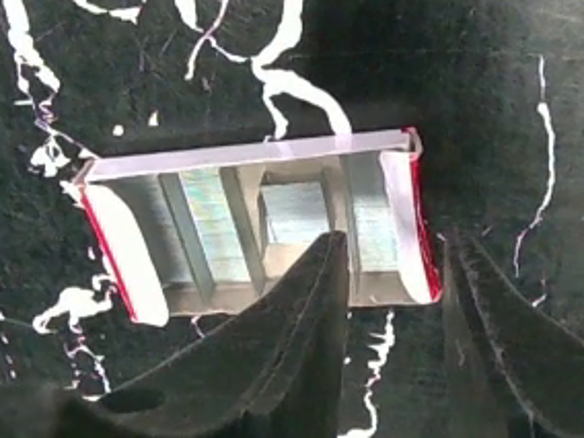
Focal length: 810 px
Q1. Quick one: depth of the spot at pixel (439, 200)? Round it. Reply in plain English.
A1. 17 cm or so.

Q2. Between the spot at pixel (439, 200) and the spot at pixel (568, 321), what's the distance? Round it. Reply in plain English.
A2. Best guess: 5 cm.

Q3. Based on this photo, what's the distance between the spot at pixel (313, 167) and the spot at pixel (105, 105)? Round it. Reply in plain English.
A3. I'd say 4 cm.

Q4. Tell me which of the spot at pixel (188, 369) and the spot at pixel (313, 167) sits nearer to the lens. Reply in plain English.
A4. The spot at pixel (188, 369), by the look of it.

Q5. Where along the depth axis is the spot at pixel (568, 321), counting from the camera? Round it. Reply in plain English.
A5. 19 cm, roughly.

Q6. Which one is closer up, the spot at pixel (426, 99) or the spot at pixel (25, 288)? Reply in plain English.
A6. The spot at pixel (426, 99).

Q7. The spot at pixel (25, 288) from the spot at pixel (188, 369), distance? Round it. Reply in plain English.
A7. I get 12 cm.

